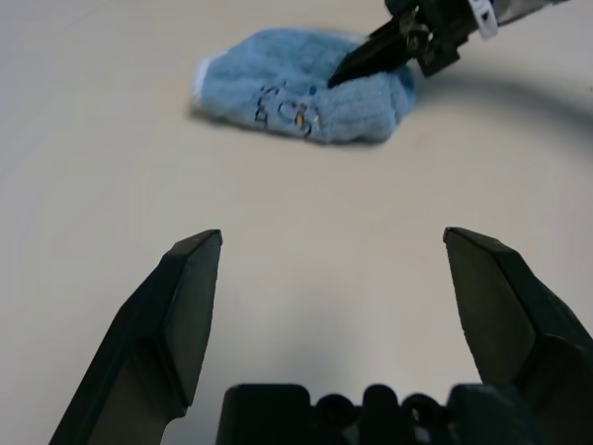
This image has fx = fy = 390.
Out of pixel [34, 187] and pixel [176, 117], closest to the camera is pixel [34, 187].
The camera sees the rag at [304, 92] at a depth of 33.4 centimeters.
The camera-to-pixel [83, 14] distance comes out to 42.3 centimeters.
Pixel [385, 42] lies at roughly 32.4 centimeters from the camera.
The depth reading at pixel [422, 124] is 36.1 centimeters.
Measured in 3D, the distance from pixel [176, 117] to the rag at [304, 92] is 11.2 centimeters.
